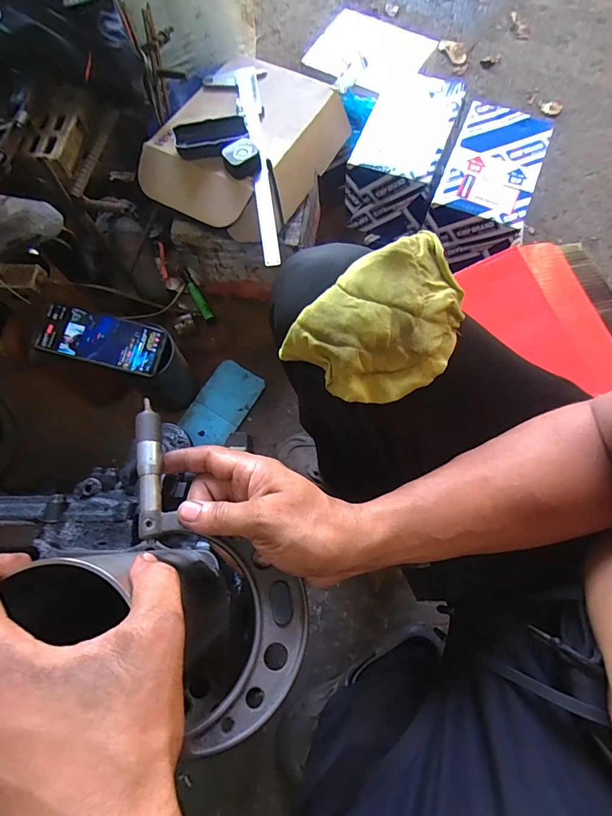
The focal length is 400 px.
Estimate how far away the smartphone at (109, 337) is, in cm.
58.2
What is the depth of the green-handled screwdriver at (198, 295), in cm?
80.2
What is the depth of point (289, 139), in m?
0.627
